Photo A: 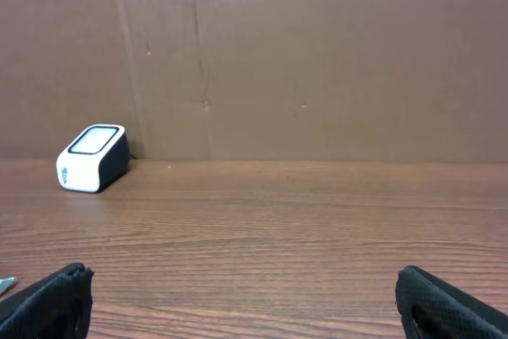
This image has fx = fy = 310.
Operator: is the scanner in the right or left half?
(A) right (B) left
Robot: B
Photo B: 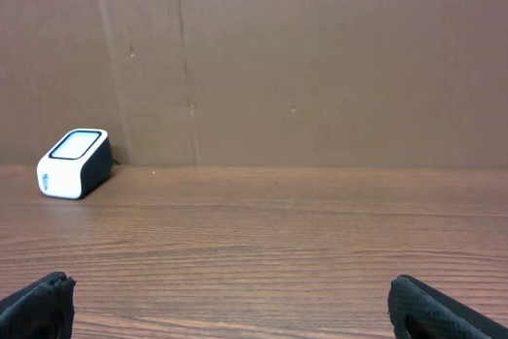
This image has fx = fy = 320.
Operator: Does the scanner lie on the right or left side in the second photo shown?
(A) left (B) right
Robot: A
